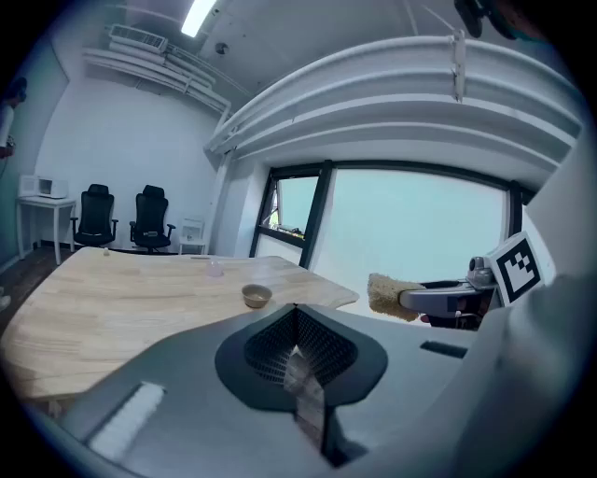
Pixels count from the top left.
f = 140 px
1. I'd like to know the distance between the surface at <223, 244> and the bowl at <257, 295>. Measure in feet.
I'd say 6.0 ft.
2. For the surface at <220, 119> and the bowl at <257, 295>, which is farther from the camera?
The surface at <220, 119> is deeper.
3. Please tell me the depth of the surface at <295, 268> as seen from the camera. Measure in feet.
The camera is 3.4 ft from the surface at <295, 268>.
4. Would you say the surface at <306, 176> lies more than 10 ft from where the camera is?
no
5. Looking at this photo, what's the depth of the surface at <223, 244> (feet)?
Approximately 6.8 ft.
